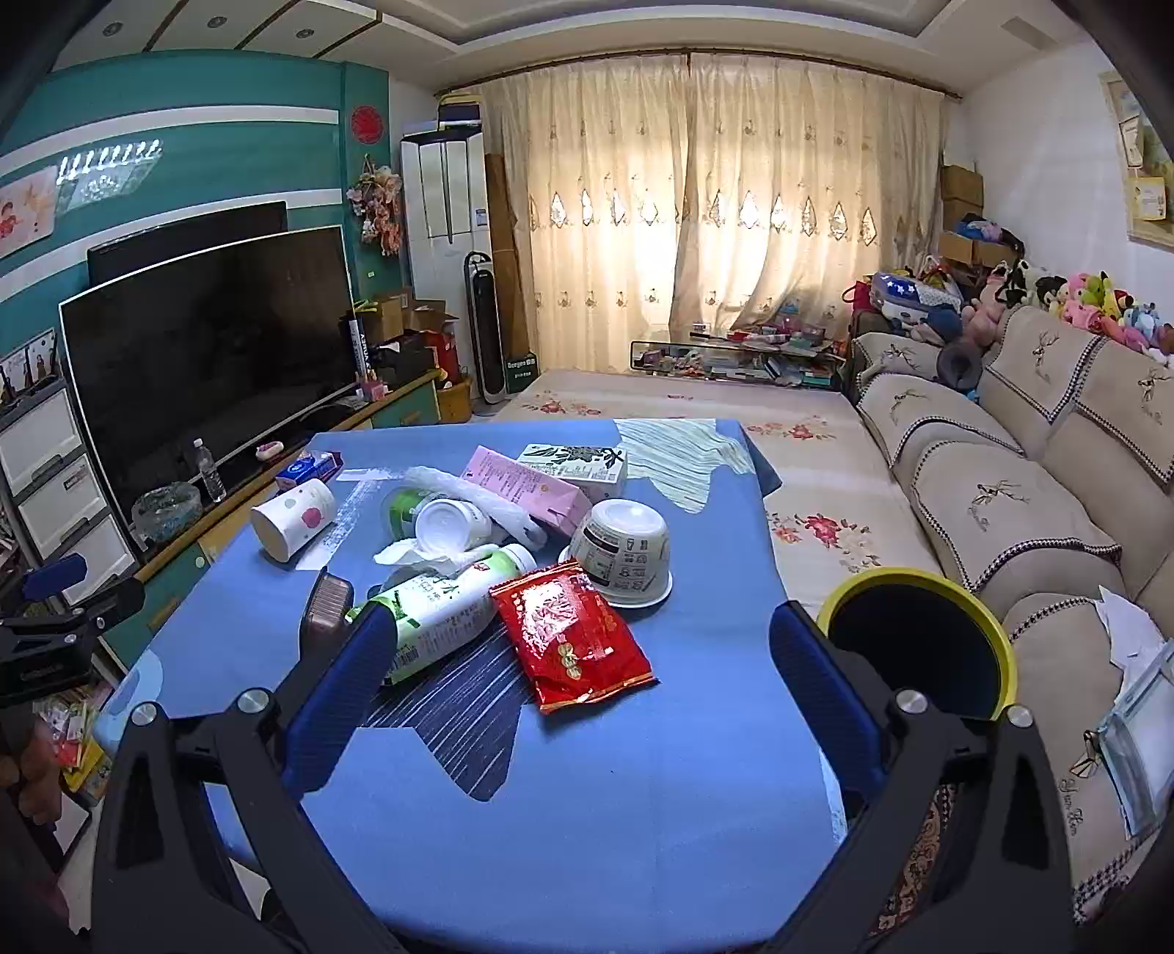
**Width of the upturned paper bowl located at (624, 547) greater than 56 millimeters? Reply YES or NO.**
YES.

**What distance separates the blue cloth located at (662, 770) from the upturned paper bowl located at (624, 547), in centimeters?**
Approximately 15.6 centimeters.

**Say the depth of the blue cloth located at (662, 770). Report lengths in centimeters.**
I'd say 22.3 centimeters.

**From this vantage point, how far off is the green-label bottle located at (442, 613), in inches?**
Looks like 11.1 inches.

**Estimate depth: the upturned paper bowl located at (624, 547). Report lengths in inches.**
12.5 inches from the camera.

